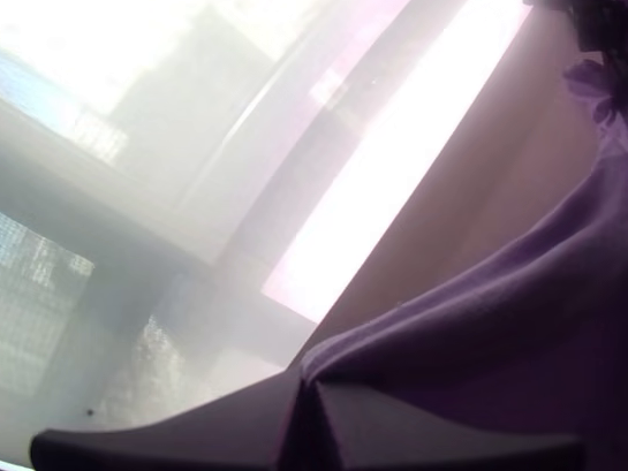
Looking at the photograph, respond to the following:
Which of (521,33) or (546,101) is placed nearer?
(546,101)

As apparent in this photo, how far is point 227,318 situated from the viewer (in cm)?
63.1

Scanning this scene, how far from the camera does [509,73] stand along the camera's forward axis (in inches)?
21.50

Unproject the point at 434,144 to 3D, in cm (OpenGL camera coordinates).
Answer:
(18.7, 14.4, -58.9)

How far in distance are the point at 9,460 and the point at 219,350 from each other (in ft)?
1.607

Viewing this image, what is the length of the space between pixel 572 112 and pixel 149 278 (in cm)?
64.1

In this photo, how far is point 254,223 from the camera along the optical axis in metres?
0.602

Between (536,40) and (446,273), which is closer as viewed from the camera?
(446,273)

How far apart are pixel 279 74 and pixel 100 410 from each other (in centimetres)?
61.9

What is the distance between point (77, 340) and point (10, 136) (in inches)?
12.53

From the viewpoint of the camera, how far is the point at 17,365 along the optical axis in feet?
1.549

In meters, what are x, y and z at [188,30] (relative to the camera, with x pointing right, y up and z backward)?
(-0.164, 0.278, -0.464)

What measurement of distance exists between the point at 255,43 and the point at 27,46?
315 mm

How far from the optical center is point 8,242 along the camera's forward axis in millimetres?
427

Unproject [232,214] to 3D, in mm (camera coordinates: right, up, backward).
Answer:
(-121, 32, -581)

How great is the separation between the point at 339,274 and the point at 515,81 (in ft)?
1.478

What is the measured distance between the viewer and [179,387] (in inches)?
24.68

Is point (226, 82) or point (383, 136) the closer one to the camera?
point (226, 82)

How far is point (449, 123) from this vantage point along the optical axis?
58.8cm

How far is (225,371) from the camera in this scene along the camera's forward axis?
0.662m

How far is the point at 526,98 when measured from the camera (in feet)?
1.642
